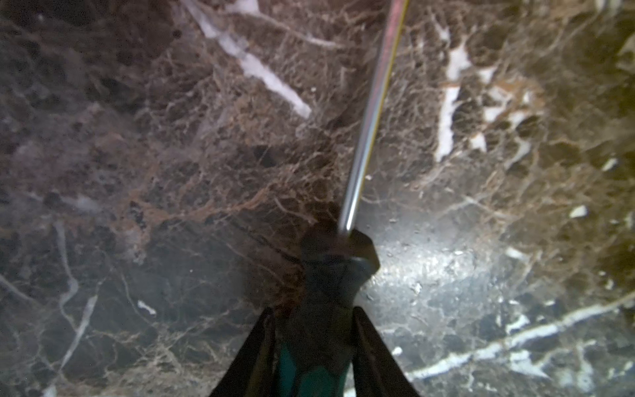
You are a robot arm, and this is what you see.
* **pixel of the screwdriver:** [335, 275]
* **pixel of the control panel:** control panel not found
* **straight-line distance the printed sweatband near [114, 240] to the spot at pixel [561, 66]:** not in the image
